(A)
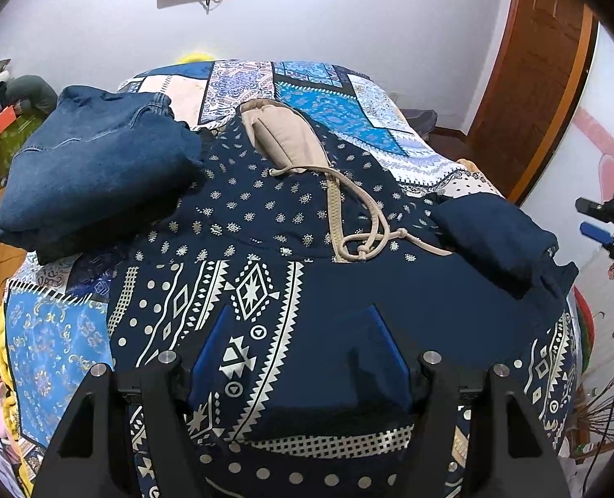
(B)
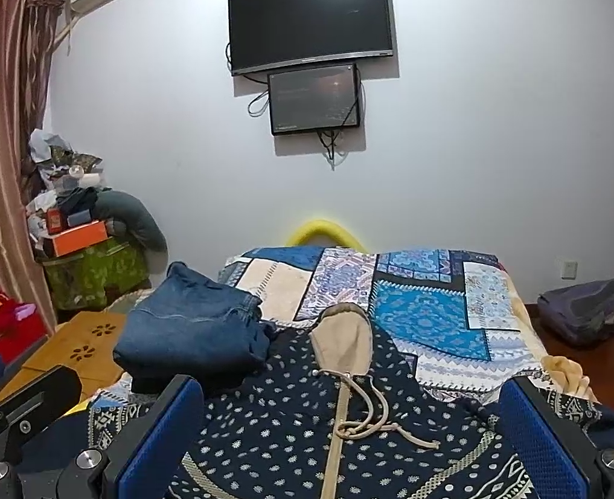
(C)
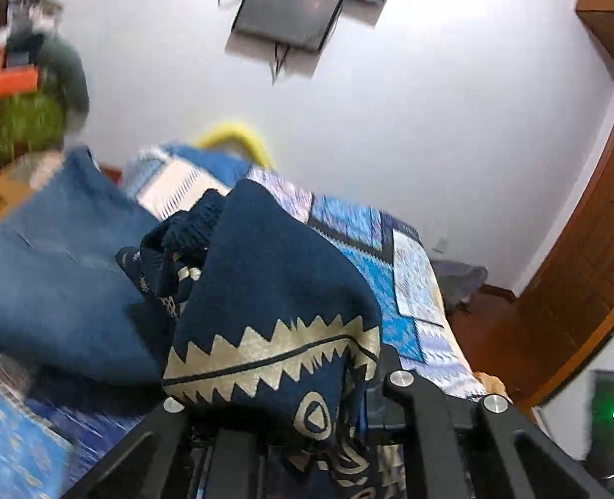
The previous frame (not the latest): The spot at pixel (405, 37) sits 1.355 m from the camera.
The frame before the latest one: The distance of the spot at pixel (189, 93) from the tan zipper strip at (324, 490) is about 1.747 m.
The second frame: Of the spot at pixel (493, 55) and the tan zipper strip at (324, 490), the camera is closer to the tan zipper strip at (324, 490).
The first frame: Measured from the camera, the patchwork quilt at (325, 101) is 0.519 m away.
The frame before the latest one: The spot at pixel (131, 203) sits 1.648 m from the camera.
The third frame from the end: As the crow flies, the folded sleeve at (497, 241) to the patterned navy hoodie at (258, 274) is 0.229 m.
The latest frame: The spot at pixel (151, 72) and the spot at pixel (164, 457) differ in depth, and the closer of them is the spot at pixel (164, 457).
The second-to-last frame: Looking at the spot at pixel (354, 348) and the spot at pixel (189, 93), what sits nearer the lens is the spot at pixel (354, 348).
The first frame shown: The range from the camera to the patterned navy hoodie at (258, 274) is 0.197 m.
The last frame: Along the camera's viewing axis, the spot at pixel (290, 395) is 0.066 m out.
